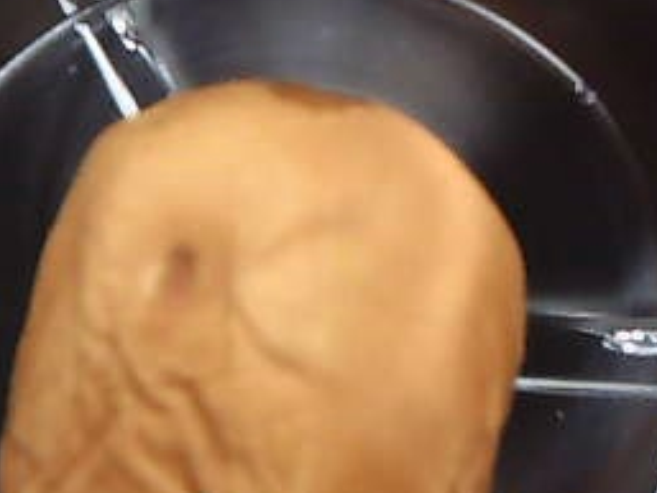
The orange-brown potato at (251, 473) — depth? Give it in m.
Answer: 0.089 m
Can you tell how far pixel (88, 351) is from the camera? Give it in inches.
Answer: 3.7 in
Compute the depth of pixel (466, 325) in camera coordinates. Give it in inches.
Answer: 3.7 in
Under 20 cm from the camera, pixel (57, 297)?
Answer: Yes
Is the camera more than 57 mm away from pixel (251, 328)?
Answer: Yes
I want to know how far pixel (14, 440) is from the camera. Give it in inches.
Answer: 3.8 in
